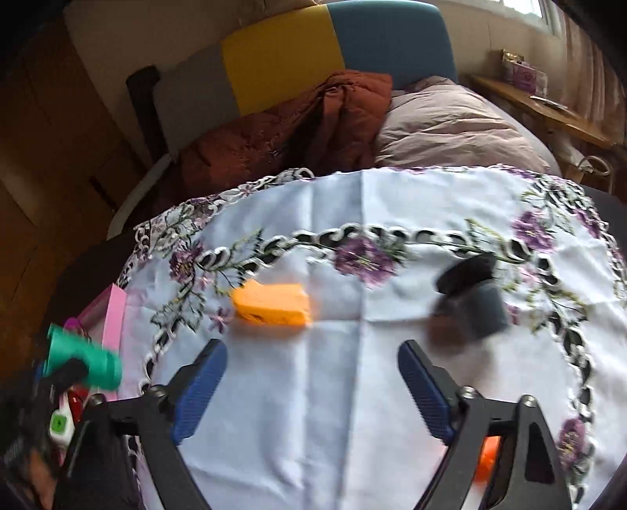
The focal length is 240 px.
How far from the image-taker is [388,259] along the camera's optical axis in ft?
0.71

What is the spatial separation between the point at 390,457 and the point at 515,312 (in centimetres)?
15.8

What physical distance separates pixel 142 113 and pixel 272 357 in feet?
3.90

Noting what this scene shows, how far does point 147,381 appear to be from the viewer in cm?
20.5

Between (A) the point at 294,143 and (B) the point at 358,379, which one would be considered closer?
(B) the point at 358,379

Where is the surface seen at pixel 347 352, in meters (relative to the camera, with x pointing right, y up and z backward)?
(0.028, -0.061, -0.179)

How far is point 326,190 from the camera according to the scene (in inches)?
11.56

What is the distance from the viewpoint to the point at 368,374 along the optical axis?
0.17m

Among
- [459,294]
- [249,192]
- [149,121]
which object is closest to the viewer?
[459,294]

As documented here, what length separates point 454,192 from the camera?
0.800 ft

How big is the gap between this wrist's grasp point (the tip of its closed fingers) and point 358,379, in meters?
0.06

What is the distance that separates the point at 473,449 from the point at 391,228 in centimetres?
21.8

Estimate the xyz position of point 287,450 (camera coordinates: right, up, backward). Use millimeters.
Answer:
(-18, -130, -143)

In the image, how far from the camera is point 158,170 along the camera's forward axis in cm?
75.5

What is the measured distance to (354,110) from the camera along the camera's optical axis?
1.342 ft

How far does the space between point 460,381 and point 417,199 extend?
7.85 inches

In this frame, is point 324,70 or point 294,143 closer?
point 294,143

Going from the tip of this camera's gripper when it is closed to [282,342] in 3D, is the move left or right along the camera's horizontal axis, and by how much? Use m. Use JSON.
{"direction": "left", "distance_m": 0.026}

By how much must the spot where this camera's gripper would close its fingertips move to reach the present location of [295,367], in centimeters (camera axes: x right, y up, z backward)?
(-1.4, -3.7, -5.2)

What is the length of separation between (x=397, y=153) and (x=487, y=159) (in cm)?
16.8

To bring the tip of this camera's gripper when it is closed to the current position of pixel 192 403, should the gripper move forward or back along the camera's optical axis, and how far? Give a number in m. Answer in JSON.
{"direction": "back", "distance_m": 0.057}

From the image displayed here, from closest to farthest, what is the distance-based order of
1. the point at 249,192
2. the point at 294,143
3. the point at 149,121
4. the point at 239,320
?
the point at 239,320 < the point at 249,192 < the point at 294,143 < the point at 149,121

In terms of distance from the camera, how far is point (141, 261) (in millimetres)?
329

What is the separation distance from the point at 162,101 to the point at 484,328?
1129 millimetres

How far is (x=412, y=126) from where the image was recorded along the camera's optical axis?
1.242 feet

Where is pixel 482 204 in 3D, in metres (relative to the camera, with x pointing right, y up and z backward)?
(0.202, 0.083, -0.224)

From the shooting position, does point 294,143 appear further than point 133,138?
No
